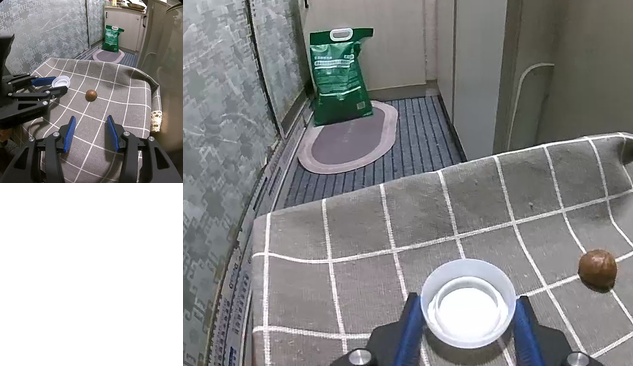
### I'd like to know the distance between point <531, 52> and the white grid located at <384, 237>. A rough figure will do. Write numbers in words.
four hundred twenty millimetres

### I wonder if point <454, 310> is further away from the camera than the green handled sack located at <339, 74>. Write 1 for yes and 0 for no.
0

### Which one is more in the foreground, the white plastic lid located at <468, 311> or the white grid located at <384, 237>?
the white plastic lid

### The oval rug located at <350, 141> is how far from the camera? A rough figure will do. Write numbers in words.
one thousand one hundred thirty-seven millimetres

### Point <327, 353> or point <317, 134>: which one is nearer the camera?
point <327, 353>

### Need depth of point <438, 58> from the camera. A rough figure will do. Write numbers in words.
one thousand two hundred twenty-one millimetres

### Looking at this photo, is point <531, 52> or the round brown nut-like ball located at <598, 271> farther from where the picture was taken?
point <531, 52>

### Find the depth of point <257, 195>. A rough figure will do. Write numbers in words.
seven hundred fifty-nine millimetres

